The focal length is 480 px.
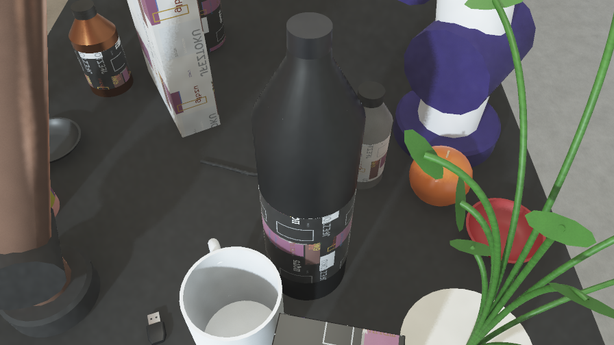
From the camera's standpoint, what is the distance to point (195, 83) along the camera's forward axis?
62.3 cm

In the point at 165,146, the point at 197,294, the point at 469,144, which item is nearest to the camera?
the point at 197,294

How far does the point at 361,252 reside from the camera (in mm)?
561

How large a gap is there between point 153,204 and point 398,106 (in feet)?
1.153

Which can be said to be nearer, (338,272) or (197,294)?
(197,294)

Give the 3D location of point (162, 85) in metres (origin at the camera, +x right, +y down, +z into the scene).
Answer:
(-0.197, -0.118, 0.663)

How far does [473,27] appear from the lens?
51.3 cm

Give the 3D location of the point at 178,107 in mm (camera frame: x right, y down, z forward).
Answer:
(-169, -85, 636)

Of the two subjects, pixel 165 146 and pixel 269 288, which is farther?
pixel 165 146

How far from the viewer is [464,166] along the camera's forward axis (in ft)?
1.848

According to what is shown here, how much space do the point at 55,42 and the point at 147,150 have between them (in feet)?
1.052

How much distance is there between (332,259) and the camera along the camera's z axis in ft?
1.542

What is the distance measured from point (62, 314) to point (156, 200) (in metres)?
0.175

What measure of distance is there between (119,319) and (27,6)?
33.7cm

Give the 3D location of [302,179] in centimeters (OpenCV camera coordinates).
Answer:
(-0.3, 0.5, 36.4)

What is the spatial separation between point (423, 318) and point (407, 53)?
306 millimetres

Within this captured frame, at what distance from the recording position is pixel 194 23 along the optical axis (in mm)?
562

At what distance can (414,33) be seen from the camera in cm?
84.1

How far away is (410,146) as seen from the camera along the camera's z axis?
24.9 cm

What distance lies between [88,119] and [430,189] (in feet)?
1.598

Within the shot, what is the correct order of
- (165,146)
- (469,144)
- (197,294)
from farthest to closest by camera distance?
(165,146), (469,144), (197,294)

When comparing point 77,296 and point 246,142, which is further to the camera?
point 246,142

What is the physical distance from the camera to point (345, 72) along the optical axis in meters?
0.771
